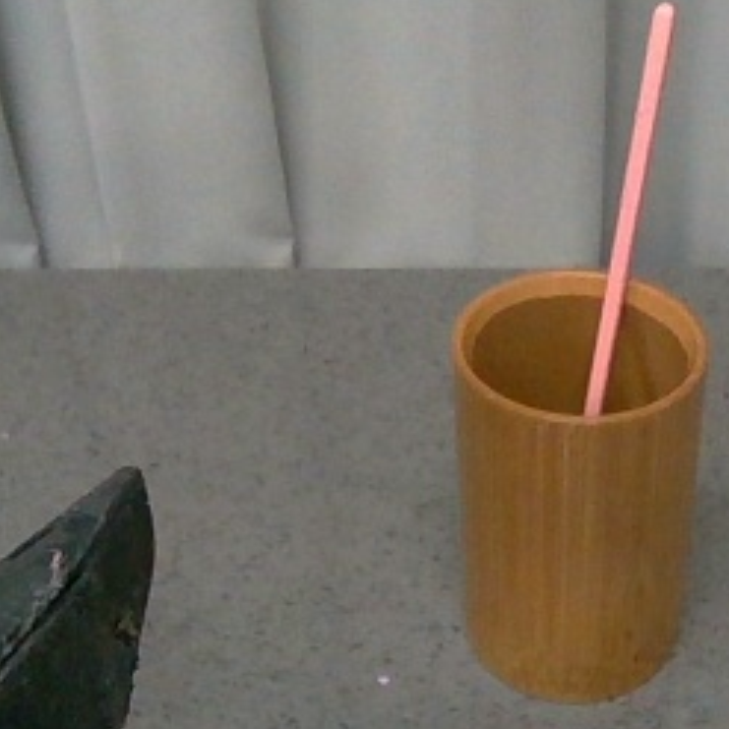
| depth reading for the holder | 36.7 centimeters |
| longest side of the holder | 14.9 centimeters |
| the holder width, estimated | 7.6 centimeters |
